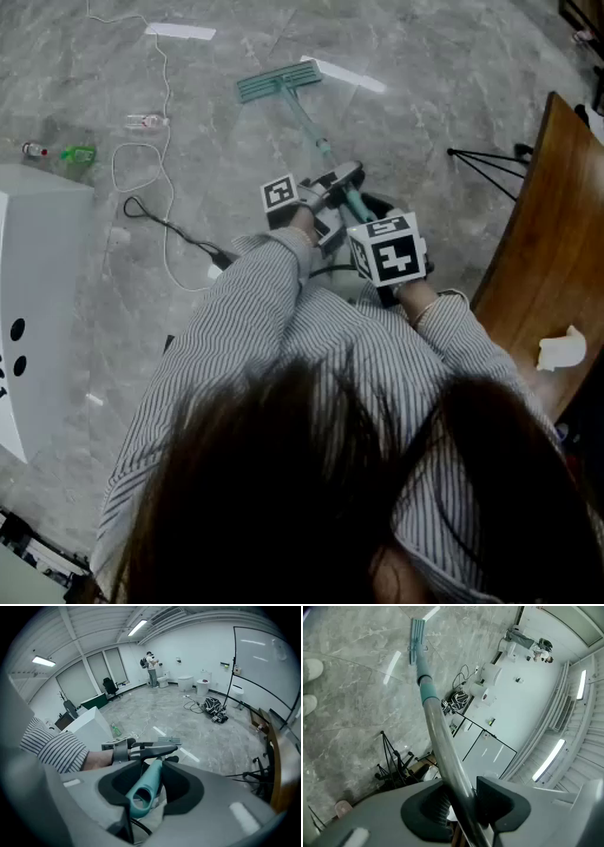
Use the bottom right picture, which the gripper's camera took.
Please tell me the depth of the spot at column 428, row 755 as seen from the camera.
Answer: 216.9 centimetres
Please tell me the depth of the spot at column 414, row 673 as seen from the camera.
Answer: 70.5 centimetres
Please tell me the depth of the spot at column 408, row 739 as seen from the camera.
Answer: 117.4 centimetres
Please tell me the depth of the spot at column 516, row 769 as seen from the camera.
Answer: 220.6 centimetres
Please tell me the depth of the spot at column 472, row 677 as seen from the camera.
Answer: 191.8 centimetres
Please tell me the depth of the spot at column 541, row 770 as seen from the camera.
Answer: 128.8 centimetres
